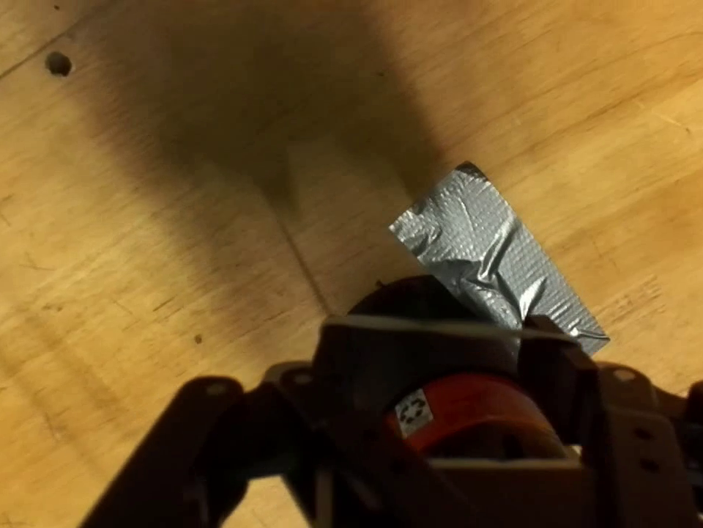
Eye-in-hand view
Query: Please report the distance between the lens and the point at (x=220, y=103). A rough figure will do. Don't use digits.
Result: two hundred twenty-nine millimetres
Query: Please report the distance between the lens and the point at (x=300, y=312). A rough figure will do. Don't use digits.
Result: two hundred sixty-four millimetres
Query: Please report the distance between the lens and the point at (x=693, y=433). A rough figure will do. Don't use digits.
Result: one hundred sixteen millimetres
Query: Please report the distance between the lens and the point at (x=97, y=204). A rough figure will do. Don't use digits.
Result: two hundred thirty-eight millimetres
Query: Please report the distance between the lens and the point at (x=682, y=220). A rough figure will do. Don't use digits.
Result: two hundred sixty-seven millimetres
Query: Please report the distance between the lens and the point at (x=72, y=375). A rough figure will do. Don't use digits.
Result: two hundred sixty-three millimetres
